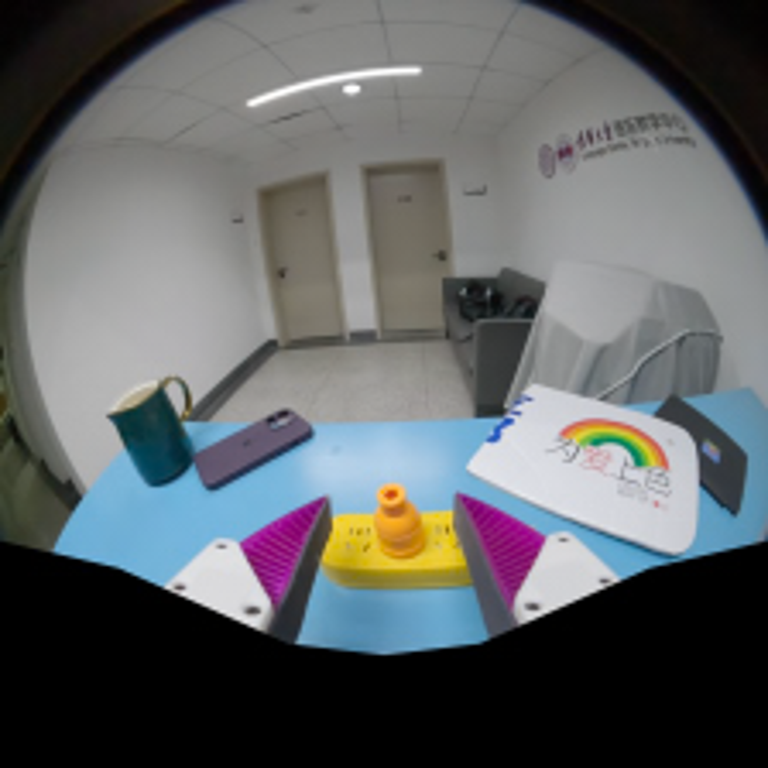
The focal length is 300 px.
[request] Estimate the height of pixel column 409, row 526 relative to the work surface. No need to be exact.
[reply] 7 cm.
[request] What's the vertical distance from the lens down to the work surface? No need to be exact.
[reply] 23 cm.
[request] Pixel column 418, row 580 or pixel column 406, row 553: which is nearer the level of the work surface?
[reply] Pixel column 418, row 580.
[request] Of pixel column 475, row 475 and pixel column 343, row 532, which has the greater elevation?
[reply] Pixel column 343, row 532.
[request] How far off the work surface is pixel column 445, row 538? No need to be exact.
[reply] 4 cm.
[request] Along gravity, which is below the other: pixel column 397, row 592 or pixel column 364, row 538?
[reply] Pixel column 397, row 592.
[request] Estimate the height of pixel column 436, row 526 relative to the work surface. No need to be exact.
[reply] 4 cm.
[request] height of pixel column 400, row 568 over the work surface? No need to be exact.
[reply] 3 cm.
